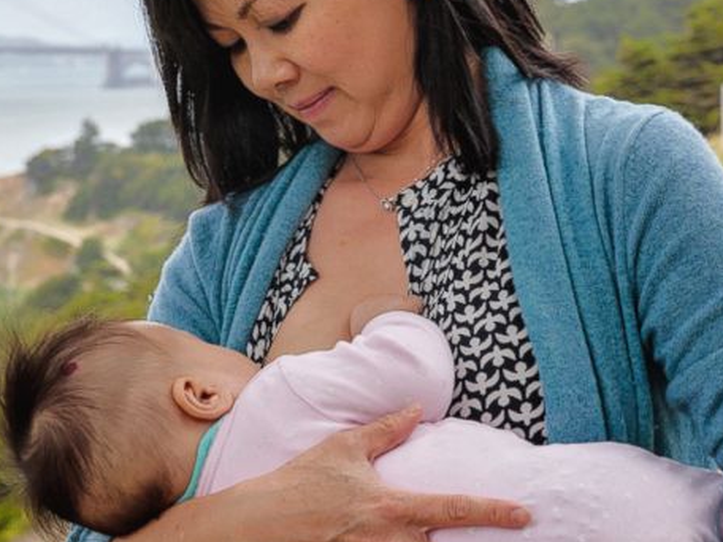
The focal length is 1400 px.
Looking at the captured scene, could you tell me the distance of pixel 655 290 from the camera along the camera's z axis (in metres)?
1.21

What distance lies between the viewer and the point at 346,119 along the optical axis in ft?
4.61

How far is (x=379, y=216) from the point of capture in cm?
145

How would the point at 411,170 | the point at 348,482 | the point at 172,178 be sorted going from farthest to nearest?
the point at 172,178
the point at 411,170
the point at 348,482

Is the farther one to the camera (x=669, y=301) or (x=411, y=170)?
(x=411, y=170)

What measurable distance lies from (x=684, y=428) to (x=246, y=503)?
0.40 m

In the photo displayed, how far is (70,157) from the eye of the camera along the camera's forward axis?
153 feet

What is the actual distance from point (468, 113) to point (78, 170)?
4553cm

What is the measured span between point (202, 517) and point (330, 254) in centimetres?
34

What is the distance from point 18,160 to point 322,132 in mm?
55863

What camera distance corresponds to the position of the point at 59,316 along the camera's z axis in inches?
61.3

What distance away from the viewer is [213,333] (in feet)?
5.06

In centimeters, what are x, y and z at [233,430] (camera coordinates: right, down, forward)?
(-12, 14, 128)

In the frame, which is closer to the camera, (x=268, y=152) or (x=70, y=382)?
(x=70, y=382)

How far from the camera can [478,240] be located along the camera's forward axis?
134cm

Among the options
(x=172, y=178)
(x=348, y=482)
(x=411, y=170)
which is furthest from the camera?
(x=172, y=178)

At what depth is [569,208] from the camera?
128cm

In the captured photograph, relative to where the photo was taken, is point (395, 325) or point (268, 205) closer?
point (395, 325)

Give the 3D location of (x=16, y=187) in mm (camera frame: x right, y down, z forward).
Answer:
(-12037, -2899, 48352)

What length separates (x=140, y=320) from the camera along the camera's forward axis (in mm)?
1387

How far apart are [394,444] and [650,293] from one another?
10.1 inches

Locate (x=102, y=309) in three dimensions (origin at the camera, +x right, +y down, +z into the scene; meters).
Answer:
(-0.27, 0.04, 1.48)

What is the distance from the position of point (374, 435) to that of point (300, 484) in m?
0.08
